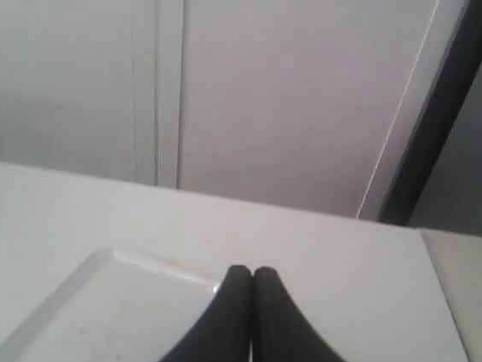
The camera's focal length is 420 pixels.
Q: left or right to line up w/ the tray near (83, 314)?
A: left
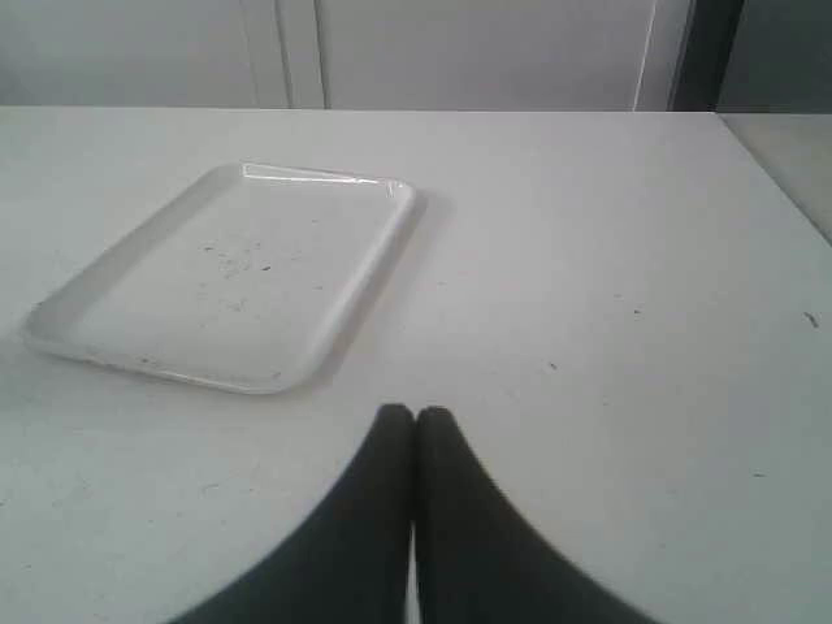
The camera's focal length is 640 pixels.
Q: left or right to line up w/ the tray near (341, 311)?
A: left
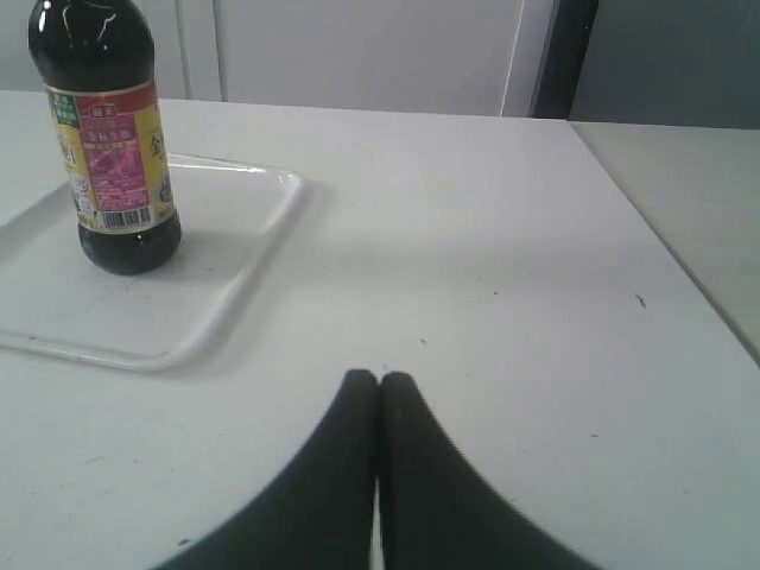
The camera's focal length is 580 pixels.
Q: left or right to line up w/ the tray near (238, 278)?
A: left
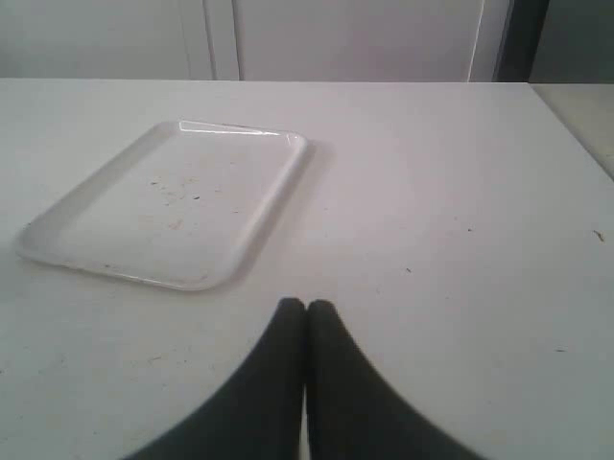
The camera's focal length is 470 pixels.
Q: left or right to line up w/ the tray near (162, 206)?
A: left
